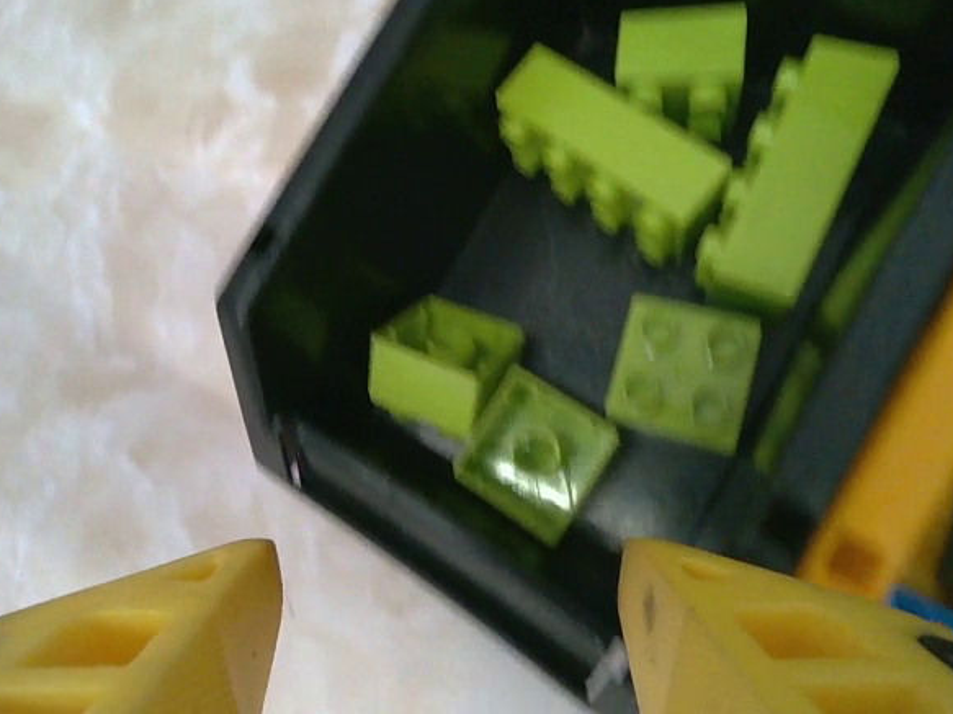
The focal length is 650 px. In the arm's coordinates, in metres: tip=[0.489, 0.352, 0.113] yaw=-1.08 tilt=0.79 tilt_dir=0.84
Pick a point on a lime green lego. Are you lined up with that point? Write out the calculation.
Lime green lego: at (538, 453)
Spot straight below the gripper: (534, 550)
Error right in the image ~ -0.001 m
Error up in the image ~ 0.023 m
Image right, in the arm's axes = (cos(yaw), sin(yaw)) = (cos(-1.08), sin(-1.08)) = (0.471, -0.882)
Image up, in the arm's axes = (-sin(yaw), cos(yaw)) = (0.882, 0.471)
Move = error right * image right + error up * image up = -0.001 * (0.471, -0.882) + 0.023 * (0.882, 0.471) = (0.020, 0.012) m
New position = tip + move = (0.489, 0.352) + (0.020, 0.012) = (0.509, 0.364) m
Length of the move = sqrt(0.020**2 + 0.012**2) = 0.023 m
Lined up (within 0.02 m)? 0.023 >= 0.02, so no
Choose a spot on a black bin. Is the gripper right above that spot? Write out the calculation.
Black bin: at (404, 206)
Spot straight below the gripper: (534, 550)
Error right in the image ~ -0.029 m
Error up in the image ~ 0.086 m
Image right, in the arm's axes = (cos(yaw), sin(yaw)) = (cos(-1.08), sin(-1.08)) = (0.471, -0.882)
Image up, in the arm's axes = (-sin(yaw), cos(yaw)) = (0.882, 0.471)
Move = error right * image right + error up * image up = -0.029 * (0.471, -0.882) + 0.086 * (0.882, 0.471) = (0.062, 0.066) m
New position = tip + move = (0.489, 0.352) + (0.062, 0.066) = (0.551, 0.418) m
Length of the move = sqrt(0.062**2 + 0.066**2) = 0.091 m
Lined up (within 0.02 m)? 0.091 >= 0.02, so no
